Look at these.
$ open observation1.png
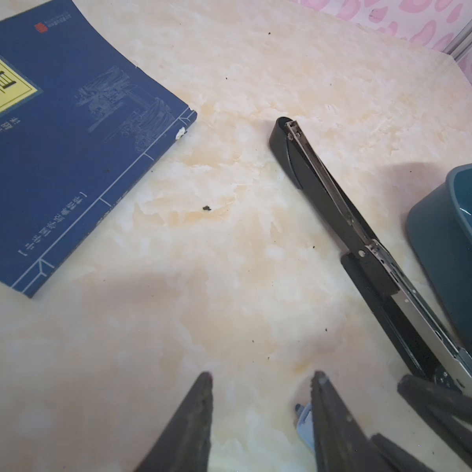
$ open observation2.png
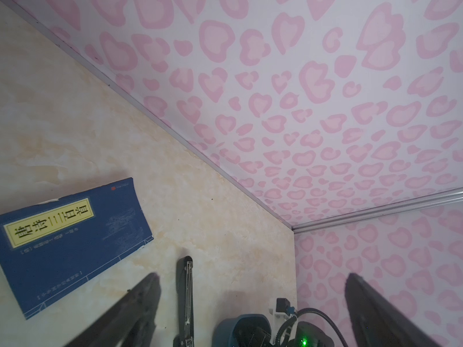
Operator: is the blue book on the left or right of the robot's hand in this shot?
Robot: left
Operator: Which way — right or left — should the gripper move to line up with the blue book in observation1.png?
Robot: left
